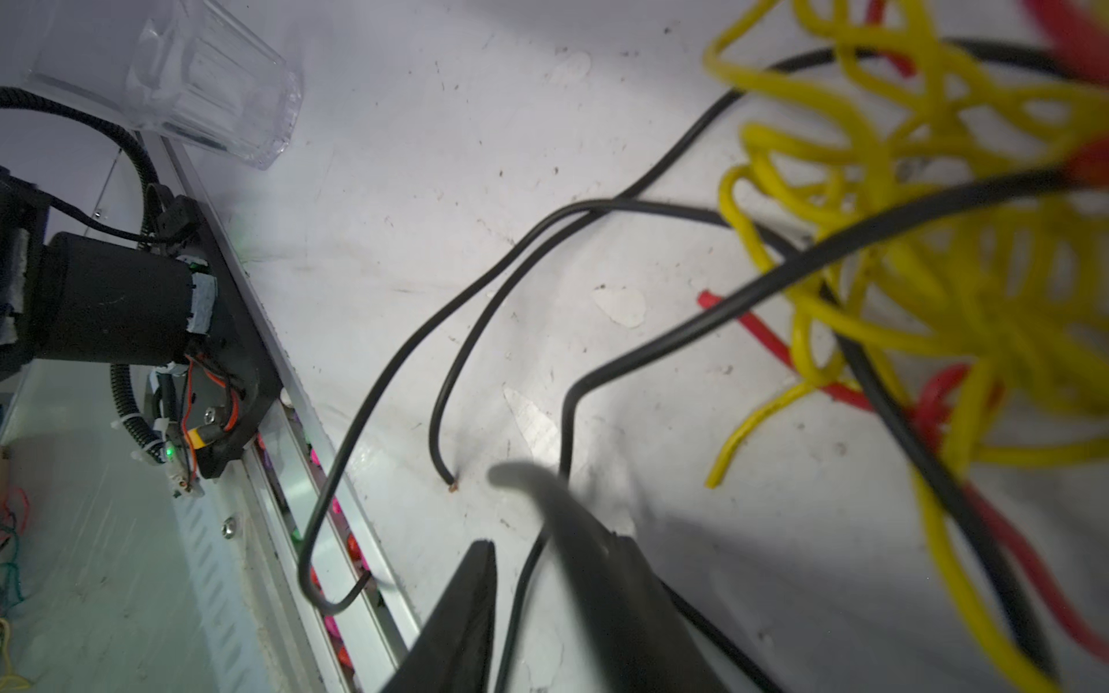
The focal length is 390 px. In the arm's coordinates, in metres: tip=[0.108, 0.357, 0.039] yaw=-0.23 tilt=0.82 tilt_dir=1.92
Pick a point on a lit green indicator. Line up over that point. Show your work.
Lit green indicator: pixel (169, 449)
Going straight down, the gripper lands at: (583, 532)
Gap right in the picture ~ -0.245 m
Gap up in the picture ~ 0.016 m
Picture right, in the arm's axes = (cos(yaw), sin(yaw)) = (cos(-0.23), sin(-0.23)) = (0.974, -0.228)
Picture up, in the arm's axes = (-sin(yaw), cos(yaw)) = (0.228, 0.974)
Move = gap right * picture right + gap up * picture up = -0.245 * (0.974, -0.228) + 0.016 * (0.228, 0.974) = (-0.235, 0.071) m
Goal = tip + move = (0.108, 0.357) + (-0.235, 0.071) = (-0.127, 0.428) m
Distance to move = sqrt((-0.235)**2 + 0.071**2) = 0.245 m
Lined up before the move (within 0.02 m)? 0.245 >= 0.02, so no
